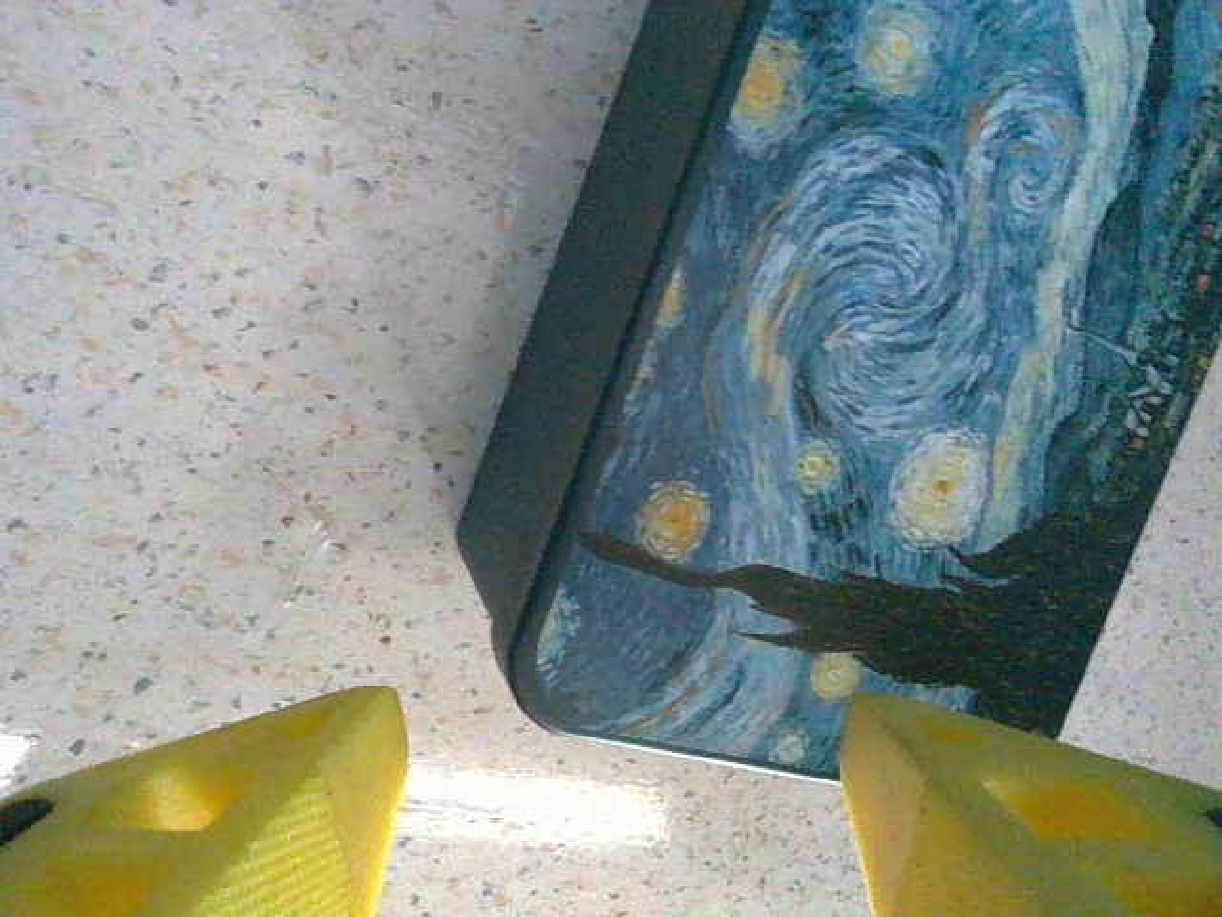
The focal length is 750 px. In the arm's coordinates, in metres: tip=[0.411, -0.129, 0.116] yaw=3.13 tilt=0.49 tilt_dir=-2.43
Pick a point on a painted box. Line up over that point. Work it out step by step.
Painted box: pixel (898, 381)
Where the gripper would land: (558, 647)
Gap right in the picture ≈ 0.063 m
Gap up in the picture ≈ 0.042 m
Picture right, in the arm's axes = (cos(yaw), sin(yaw)) = (cos(3.13), sin(3.13)) = (-1.000, 0.012)
Picture up, in the arm's axes = (-sin(yaw), cos(yaw)) = (-0.012, -1.000)
Move = gap right · picture right + gap up · picture up = 0.063 · (-1.000, 0.012) + 0.042 · (-0.012, -1.000) = (-0.064, -0.041) m
Target = tip + move = (0.411, -0.129) + (-0.064, -0.041) = (0.347, -0.170) m
Length of the move = √((-0.064)² + (-0.041)²) = 0.076 m
Lined up before moving (within 0.02 m)? 0.076 ≥ 0.02, so no
